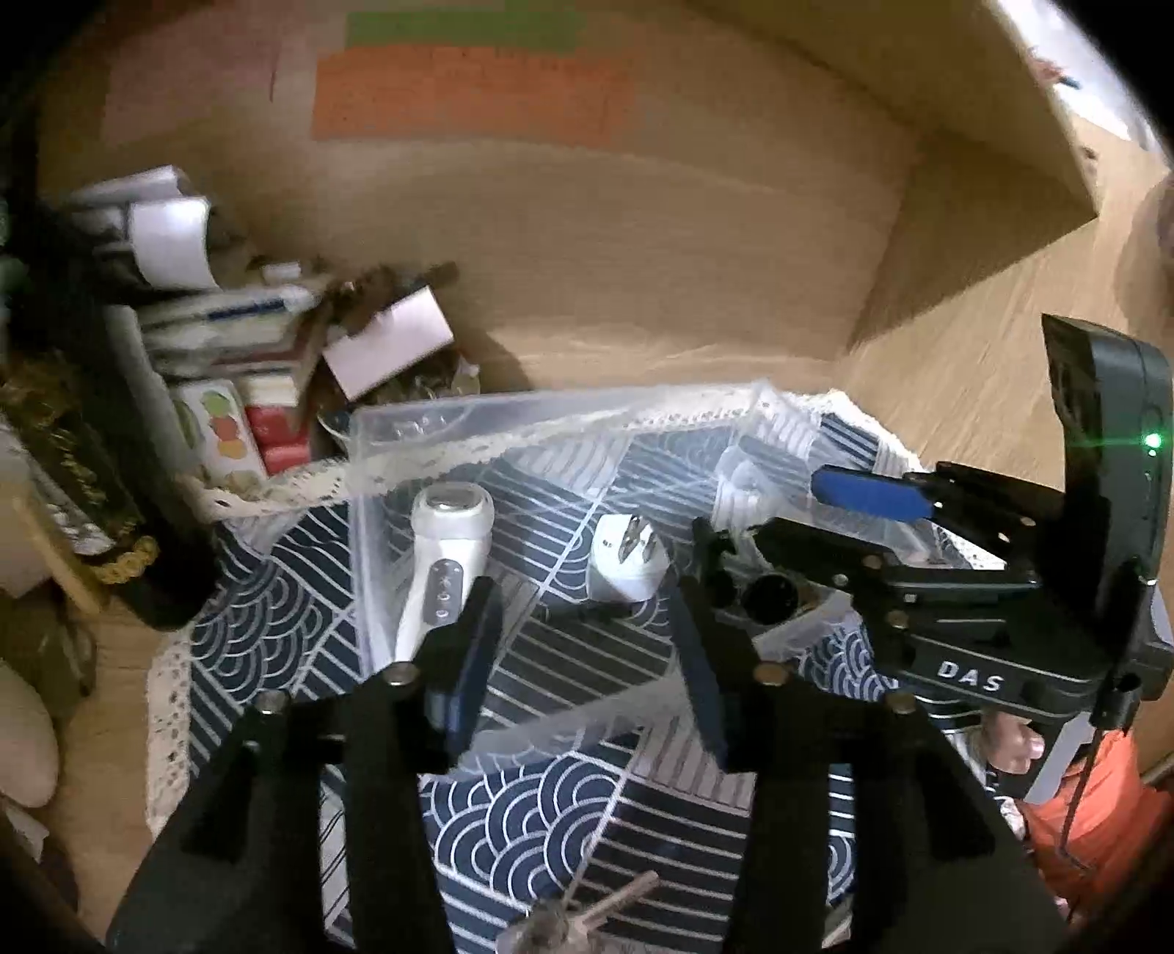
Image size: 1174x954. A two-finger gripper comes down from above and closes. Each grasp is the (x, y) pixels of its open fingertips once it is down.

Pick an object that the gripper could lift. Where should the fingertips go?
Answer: [[558, 582], [697, 585]]

